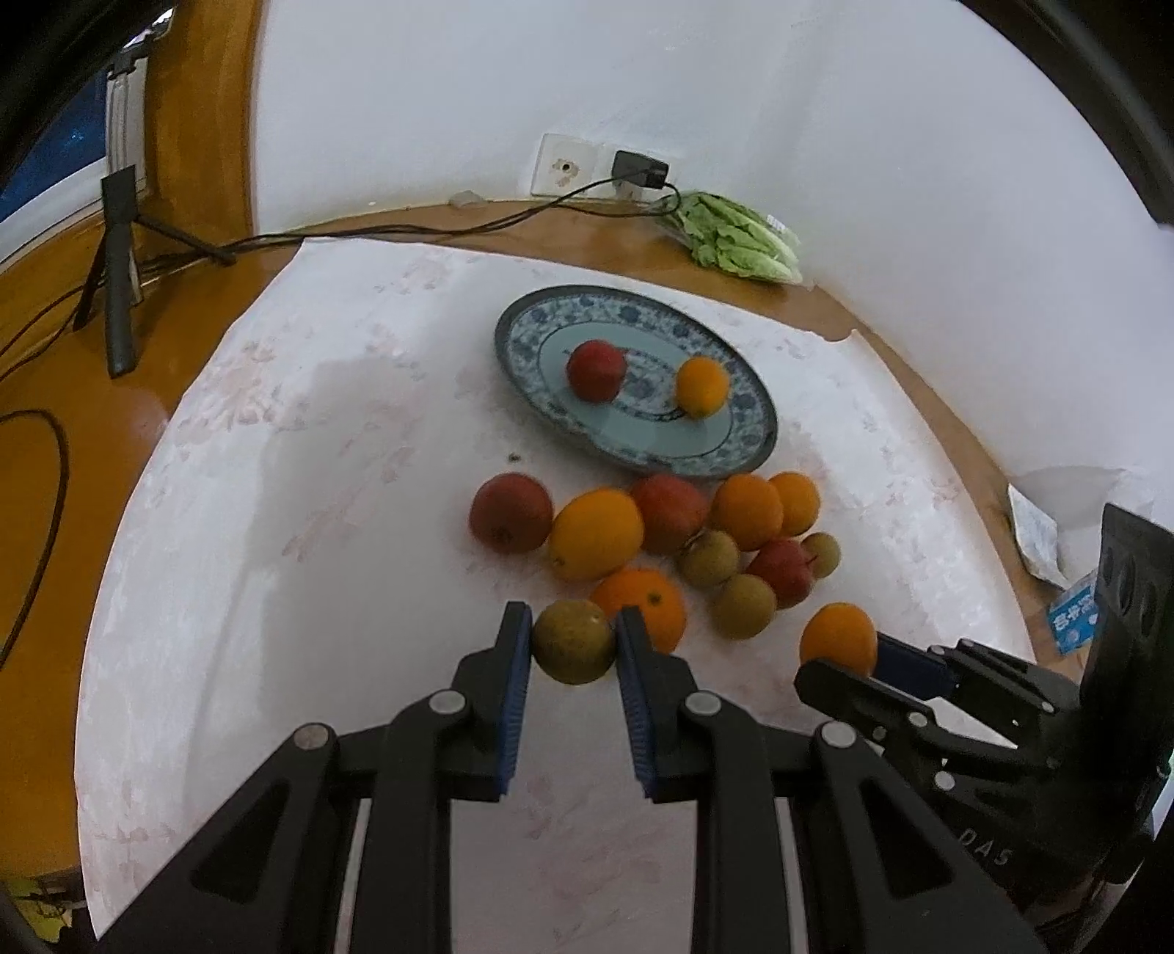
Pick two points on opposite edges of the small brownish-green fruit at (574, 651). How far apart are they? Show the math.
Real span ≈ 2.2 cm
Edge pixels: (574, 599), (574, 685)
Span in the image = 685 - 599 = 86 px
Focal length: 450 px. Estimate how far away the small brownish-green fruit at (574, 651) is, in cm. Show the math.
Depth = focal length * real span / span in the image = 450 * 2.2 / 86 = 11.5 cm
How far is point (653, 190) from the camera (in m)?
0.55
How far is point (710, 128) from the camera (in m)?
0.51
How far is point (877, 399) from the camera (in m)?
0.37
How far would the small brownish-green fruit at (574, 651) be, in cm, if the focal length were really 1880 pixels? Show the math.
Depth = focal length * real span / span in the image = 1880 * 2.2 / 86 = 48.1 cm
